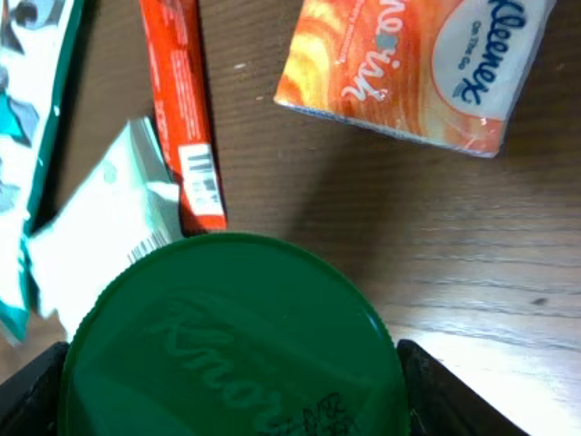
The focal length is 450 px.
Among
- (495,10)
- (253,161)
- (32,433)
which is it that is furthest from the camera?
(253,161)

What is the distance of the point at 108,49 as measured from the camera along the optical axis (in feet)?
0.75

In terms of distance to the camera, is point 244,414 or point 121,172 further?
point 121,172

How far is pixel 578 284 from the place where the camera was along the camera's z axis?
156 mm

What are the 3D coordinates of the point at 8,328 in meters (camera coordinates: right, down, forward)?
(-0.185, 0.073, 0.272)

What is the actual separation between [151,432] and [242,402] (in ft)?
0.05

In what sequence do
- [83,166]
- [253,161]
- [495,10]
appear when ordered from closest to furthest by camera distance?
[495,10]
[253,161]
[83,166]

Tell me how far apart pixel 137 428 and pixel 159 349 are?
0.01m

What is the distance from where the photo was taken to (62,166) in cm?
25.3

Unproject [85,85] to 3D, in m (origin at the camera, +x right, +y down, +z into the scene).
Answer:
(-0.116, -0.075, 0.239)

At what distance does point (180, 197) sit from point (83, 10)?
12.4cm

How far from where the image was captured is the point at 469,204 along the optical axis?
6.55 inches

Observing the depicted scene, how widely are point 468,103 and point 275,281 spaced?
3.43 inches

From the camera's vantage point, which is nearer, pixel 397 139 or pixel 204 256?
pixel 204 256

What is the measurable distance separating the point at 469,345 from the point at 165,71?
16.7cm

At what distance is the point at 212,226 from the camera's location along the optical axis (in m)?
0.21

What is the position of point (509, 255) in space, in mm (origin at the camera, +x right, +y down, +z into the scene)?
(73, 13, 163)

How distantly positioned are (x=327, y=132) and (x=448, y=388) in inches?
5.13

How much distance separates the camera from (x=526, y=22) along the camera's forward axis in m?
0.13

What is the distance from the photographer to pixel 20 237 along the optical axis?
24.3 centimetres

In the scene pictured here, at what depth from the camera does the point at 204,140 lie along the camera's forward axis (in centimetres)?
20.2

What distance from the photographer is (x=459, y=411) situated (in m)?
0.07
